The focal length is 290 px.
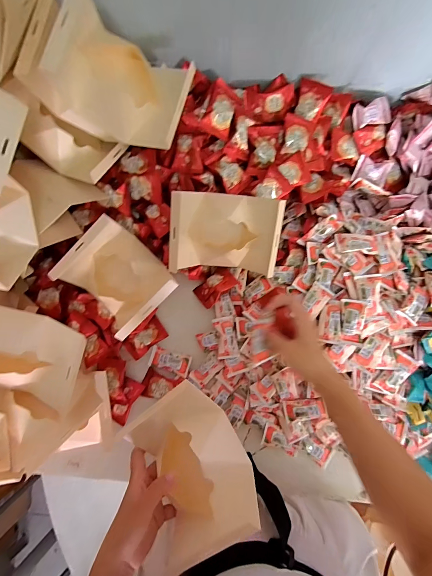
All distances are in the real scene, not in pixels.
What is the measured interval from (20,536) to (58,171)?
1.389 metres

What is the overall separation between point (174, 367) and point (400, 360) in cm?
38.9

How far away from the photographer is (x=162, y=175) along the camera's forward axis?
485 mm

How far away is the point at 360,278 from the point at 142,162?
0.412 m

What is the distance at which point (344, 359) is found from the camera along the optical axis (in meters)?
0.478

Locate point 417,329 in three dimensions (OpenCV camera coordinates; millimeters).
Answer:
(328, 67, 463)

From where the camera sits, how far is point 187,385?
37.9cm

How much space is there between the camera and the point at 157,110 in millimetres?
418

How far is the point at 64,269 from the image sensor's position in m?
0.438

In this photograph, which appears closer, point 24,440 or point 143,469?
point 143,469

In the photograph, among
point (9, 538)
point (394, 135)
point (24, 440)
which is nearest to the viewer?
point (24, 440)

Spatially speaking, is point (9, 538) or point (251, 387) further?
point (9, 538)

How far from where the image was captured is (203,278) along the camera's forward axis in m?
0.545

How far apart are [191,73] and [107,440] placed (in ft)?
1.862

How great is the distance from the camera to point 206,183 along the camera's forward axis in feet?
1.601

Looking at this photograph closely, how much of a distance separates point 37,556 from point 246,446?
2.556 feet

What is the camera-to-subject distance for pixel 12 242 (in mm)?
383

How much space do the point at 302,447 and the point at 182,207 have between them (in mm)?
461

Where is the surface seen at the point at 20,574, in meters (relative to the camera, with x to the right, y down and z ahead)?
(-0.514, 0.753, 0.748)

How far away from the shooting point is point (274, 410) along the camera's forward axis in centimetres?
51.2

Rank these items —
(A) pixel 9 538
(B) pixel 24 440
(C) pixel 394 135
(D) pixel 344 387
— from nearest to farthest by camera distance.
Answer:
(D) pixel 344 387
(B) pixel 24 440
(C) pixel 394 135
(A) pixel 9 538

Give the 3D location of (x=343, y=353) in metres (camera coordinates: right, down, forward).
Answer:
(0.213, 0.109, 0.475)
